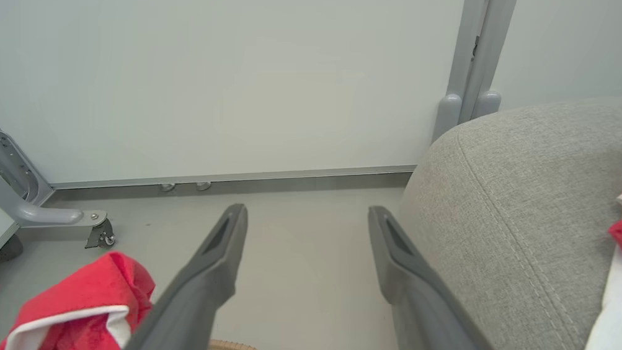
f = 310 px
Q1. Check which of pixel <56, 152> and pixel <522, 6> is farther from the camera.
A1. pixel <56, 152>

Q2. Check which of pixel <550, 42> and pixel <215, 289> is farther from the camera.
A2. pixel <550, 42>

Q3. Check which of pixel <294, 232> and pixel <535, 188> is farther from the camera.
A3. pixel <294, 232>

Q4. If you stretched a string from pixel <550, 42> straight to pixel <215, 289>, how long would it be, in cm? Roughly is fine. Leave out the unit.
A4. 65

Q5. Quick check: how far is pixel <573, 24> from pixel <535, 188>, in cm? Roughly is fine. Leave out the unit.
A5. 44

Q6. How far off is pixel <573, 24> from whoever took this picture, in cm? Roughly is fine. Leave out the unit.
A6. 49

